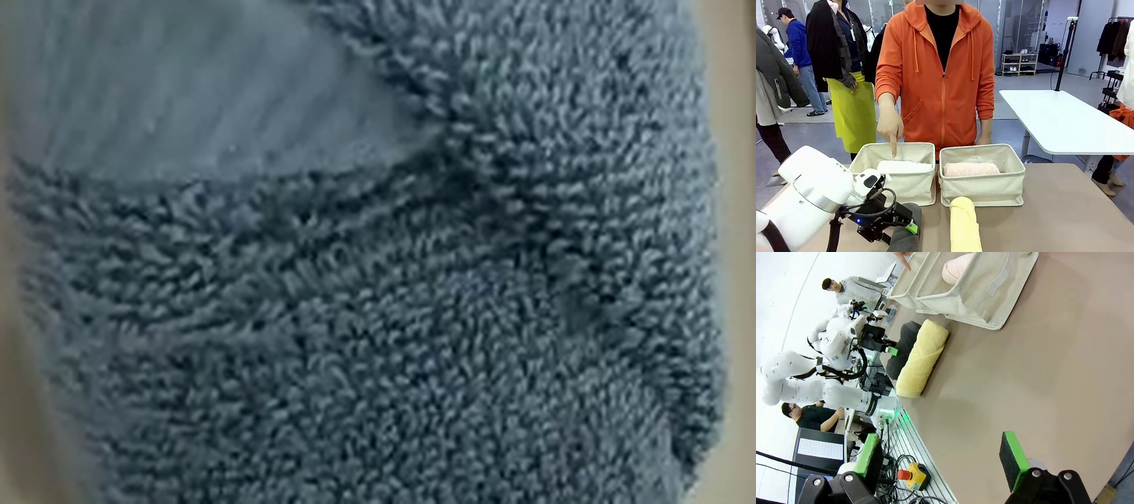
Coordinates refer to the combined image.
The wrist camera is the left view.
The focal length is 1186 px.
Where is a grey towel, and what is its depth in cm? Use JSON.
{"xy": [368, 391], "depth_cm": 10.2}
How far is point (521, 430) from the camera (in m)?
0.11
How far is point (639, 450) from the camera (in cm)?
11.6
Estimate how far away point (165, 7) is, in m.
0.09
